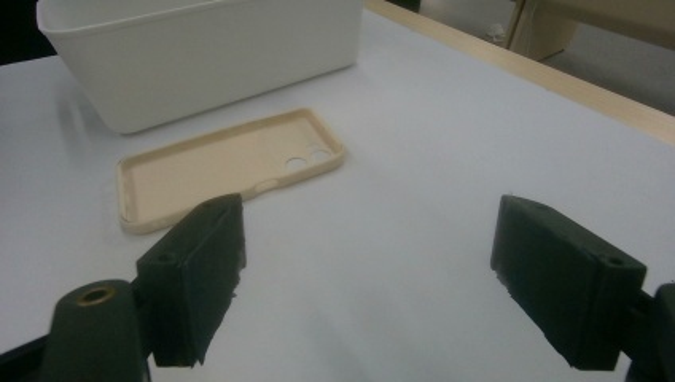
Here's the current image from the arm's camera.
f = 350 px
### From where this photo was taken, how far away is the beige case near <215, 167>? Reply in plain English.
The depth of the beige case near <215, 167> is 273 millimetres.

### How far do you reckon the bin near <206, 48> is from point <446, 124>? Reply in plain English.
Taking depth into account, the bin near <206, 48> and point <446, 124> are 219 millimetres apart.

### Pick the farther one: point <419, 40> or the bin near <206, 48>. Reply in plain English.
Depth comparison of point <419, 40> and the bin near <206, 48>: the farther is point <419, 40>.

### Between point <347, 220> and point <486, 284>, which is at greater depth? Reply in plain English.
Given point <347, 220> and point <486, 284>, the farther one from the lens is point <347, 220>.

